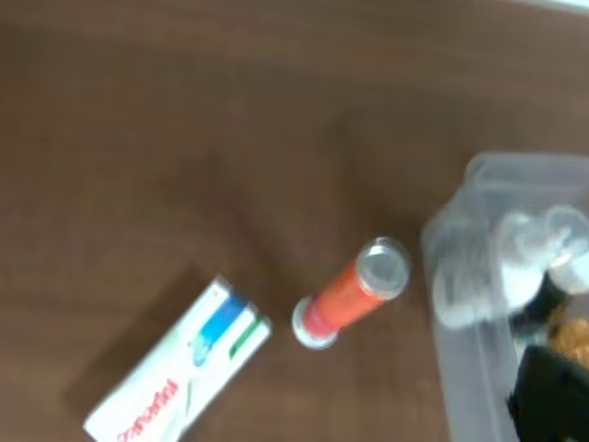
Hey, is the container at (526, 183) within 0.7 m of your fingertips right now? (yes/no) yes
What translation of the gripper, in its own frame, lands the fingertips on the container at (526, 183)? 0.194 m to the right, 0.098 m down and 0.280 m forward
